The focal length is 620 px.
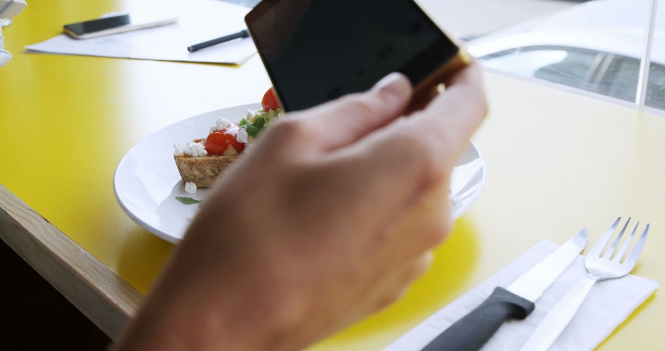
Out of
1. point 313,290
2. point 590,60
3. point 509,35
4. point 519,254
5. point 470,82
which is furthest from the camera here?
point 509,35

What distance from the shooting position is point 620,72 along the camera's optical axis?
1.36m

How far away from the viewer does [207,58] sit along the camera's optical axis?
1.38 m

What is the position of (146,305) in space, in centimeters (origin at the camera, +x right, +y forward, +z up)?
(-9, 32, -7)

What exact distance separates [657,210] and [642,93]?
0.47 meters

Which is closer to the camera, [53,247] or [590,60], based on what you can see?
[53,247]

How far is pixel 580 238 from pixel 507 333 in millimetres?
182

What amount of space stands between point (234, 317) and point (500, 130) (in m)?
0.76

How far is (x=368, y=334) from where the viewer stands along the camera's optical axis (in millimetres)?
583

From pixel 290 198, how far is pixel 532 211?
0.53 metres

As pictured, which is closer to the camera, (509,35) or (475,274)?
(475,274)

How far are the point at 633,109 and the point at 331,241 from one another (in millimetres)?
905

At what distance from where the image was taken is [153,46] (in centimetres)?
147

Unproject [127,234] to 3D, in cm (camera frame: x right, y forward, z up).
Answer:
(-25, 76, -7)

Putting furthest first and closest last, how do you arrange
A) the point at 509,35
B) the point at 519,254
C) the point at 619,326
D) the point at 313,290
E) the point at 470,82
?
the point at 509,35 > the point at 519,254 > the point at 619,326 > the point at 470,82 > the point at 313,290

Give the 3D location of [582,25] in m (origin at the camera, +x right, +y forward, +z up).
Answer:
(0.68, 1.67, 0.41)

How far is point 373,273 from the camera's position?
12.5 inches

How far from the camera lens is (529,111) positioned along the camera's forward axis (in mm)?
1045

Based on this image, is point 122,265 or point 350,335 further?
point 122,265

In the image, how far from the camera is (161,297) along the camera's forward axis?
0.31 m

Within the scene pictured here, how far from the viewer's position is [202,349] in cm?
30

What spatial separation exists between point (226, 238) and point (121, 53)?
1.24m

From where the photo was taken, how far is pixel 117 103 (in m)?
1.18
